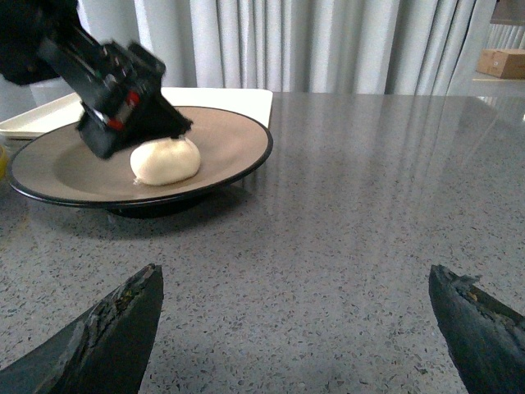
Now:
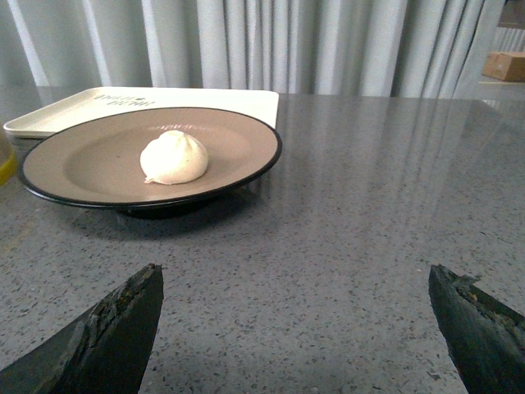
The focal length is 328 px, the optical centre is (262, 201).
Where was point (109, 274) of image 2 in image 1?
[98, 273]
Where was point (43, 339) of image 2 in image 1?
[31, 338]
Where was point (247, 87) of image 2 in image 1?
[241, 86]
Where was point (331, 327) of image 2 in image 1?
[320, 323]
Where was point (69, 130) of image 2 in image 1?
[58, 130]
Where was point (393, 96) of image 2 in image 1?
[387, 94]
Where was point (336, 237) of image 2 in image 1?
[327, 234]
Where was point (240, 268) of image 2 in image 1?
[230, 265]
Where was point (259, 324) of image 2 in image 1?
[248, 321]
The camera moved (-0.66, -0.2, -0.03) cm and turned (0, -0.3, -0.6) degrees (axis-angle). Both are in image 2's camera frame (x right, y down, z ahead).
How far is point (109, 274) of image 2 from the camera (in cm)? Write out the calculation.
In image 1: (98, 273)
Lens distortion: small
Without the rotation = (98, 273) rotated by (0, 0.3, 0.6) degrees = (99, 271)
Shift in x = 99 - 109 = -10 px
Pixels from centre = 99 - 262 = -163 px
Depth = (focal length * move right - pixels from centre * move ahead) / shift = (328 * (-0.66) - (-163) * (-0.03)) / (-10) = (-216.48 - 4.89) / (-10) = -221.37 / (-10) = 22.1 cm
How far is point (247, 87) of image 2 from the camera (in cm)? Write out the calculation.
In image 1: (241, 86)
Lens distortion: small
Without the rotation = (241, 86) rotated by (0, 0.3, 0.6) degrees = (244, 86)
Shift in x = 244 - 247 = -3 px, too small to triangulate
Estimated depth ≈ 70.8 cm
